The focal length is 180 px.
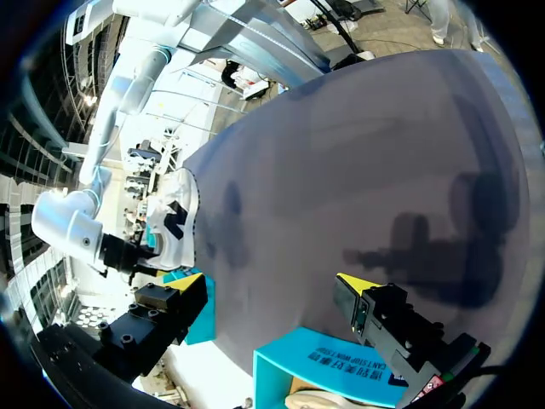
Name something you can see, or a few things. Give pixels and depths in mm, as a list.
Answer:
- far-off white sneaker (175, 226): 404 mm

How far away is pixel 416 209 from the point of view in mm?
226

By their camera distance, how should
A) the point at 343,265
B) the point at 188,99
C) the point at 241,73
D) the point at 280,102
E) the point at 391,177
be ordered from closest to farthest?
the point at 391,177 → the point at 343,265 → the point at 280,102 → the point at 241,73 → the point at 188,99

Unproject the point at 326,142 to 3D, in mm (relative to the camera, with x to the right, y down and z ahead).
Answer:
(124, -146, 370)

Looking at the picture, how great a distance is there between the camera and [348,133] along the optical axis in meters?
0.33

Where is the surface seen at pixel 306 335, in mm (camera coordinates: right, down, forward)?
(74, 267, 307)

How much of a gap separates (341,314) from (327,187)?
262 mm

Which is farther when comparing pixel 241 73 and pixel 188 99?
pixel 188 99

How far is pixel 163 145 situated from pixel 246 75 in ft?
10.85

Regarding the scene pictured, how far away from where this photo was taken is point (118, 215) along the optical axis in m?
4.80

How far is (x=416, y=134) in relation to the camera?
0.23m

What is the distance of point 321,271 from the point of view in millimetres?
342

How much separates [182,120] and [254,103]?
2.62 m

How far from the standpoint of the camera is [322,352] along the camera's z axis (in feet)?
0.78

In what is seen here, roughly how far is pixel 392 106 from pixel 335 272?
0.36 meters

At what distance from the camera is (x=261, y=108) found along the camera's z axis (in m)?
0.57

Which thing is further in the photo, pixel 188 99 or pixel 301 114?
pixel 188 99

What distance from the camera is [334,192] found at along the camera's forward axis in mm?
346
